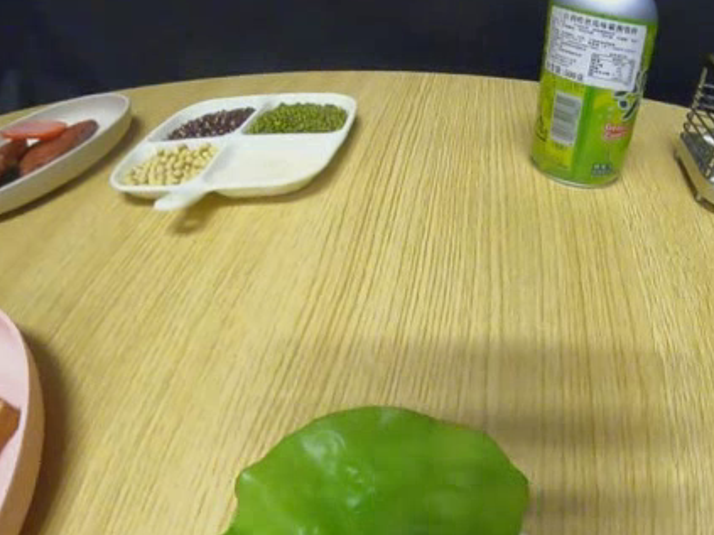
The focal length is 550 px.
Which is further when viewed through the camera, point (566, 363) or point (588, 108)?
point (588, 108)

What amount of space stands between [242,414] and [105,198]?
250 millimetres

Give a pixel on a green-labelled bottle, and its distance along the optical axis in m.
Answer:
(593,63), 0.274 m

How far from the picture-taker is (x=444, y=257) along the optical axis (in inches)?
11.29

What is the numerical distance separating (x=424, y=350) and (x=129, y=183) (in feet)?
0.84

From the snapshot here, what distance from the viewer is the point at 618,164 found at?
12.63 inches

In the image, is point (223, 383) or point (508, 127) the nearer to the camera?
point (223, 383)

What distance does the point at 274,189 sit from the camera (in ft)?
1.10

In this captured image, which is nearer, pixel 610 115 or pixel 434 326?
pixel 434 326

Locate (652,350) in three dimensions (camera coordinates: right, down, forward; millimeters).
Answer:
(135, 38, 227)

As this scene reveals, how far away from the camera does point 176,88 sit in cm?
57.5

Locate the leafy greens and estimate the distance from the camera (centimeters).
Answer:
(362, 515), 13.2 centimeters

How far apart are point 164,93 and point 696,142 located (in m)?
0.51

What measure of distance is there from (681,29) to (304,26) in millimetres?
421

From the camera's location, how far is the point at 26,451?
178 mm

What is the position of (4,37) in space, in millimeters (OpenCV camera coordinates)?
(-647, -541, 794)

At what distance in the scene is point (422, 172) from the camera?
355 millimetres

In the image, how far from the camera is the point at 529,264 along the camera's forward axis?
0.28 metres

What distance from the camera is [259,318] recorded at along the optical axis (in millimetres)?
263
